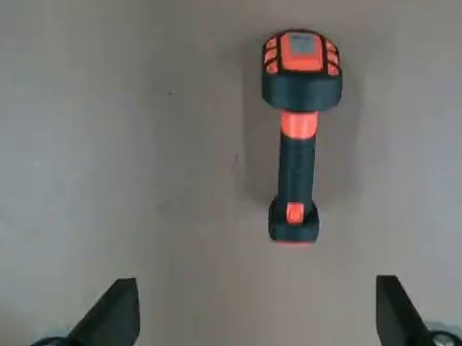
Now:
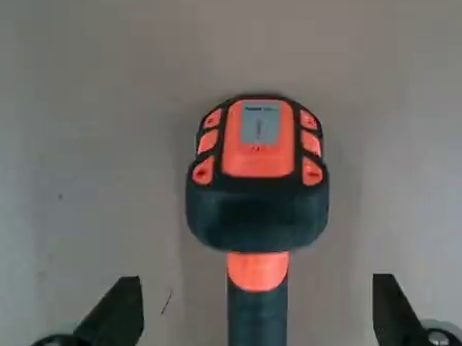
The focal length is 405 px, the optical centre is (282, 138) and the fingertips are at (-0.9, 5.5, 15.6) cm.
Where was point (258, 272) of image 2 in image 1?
[299, 126]
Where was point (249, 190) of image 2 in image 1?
[298, 75]
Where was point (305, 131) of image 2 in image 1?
[329, 51]
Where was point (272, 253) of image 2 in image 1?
[308, 113]
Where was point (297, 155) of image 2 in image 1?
[325, 61]
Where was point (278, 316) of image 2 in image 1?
[310, 157]
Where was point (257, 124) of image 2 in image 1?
[300, 45]
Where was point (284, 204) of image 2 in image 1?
[316, 83]
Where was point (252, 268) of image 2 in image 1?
[296, 122]
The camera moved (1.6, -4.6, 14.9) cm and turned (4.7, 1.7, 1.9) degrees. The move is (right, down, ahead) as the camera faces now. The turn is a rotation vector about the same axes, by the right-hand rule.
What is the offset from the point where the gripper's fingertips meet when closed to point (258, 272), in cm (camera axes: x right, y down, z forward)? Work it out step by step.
Match in image 1: (299, 126)
Lens distortion: small
Without the rotation = (299, 126) rotated by (-4.7, -1.7, -1.9) degrees = (287, 159)
Shift in y = 159 - 272 = -113 px
Pixels from centre = 159 - 138 = 21 px
Depth = (focal length * move down - pixels from centre * move ahead) / shift = (405 * (-4.6) - 21 * 14.9) / (-113) = (-1863 - 312.9) / (-113) = -2175.9 / (-113) = 19.3 cm
Right of the camera = (x - centre x) * depth / focal length = (258 - 282) * 19.3 / 405 = -1.1 cm
Down from the camera = (y - centre y) * depth / focal length = (272 - 138) * 19.3 / 405 = 6.4 cm
From the fingertips = (right, down, depth) - fingertips = (-1.1, 6.4, 19.3) - (-0.9, 5.5, 15.6) = (-0.2, 0.9, 3.7) cm
Is that point where the fingertips would close? no
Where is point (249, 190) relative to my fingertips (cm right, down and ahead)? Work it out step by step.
Match in image 1: (298, 75)
Lens distortion: small
Without the rotation = (298, 75) rotated by (-4.7, -1.7, -1.9) degrees = (284, 108)
Shift in y = 108 - 190 = -82 px
Pixels from centre = 108 - 138 = -30 px
Depth = (focal length * move down - pixels from centre * move ahead) / shift = (405 * (-4.6) - (-30) * 14.9) / (-82) = (-1863 - (-447)) / (-82) = -1416 / (-82) = 17.3 cm
Right of the camera = (x - centre x) * depth / focal length = (249 - 282) * 17.3 / 405 = -1.4 cm
Down from the camera = (y - centre y) * depth / focal length = (190 - 138) * 17.3 / 405 = 2.2 cm
From the fingertips = (right, down, depth) - fingertips = (-1.4, 2.2, 17.3) - (-0.9, 5.5, 15.6) = (-0.5, -3.3, 1.7) cm
Is that point where the fingertips would close? no
